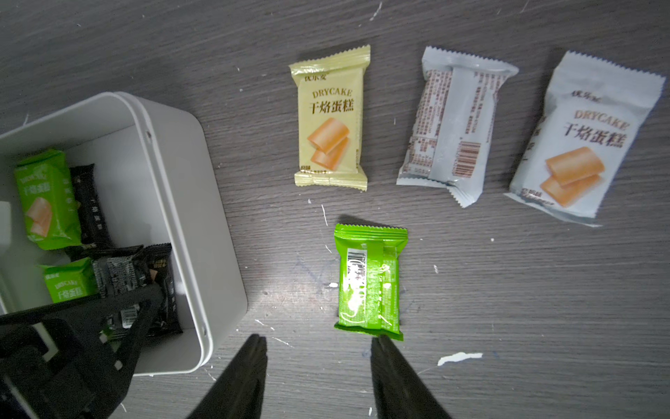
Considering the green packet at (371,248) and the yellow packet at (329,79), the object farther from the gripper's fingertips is the yellow packet.
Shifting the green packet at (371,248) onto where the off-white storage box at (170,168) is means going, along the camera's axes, 14 cm to the left, 5 cm up and 2 cm back.
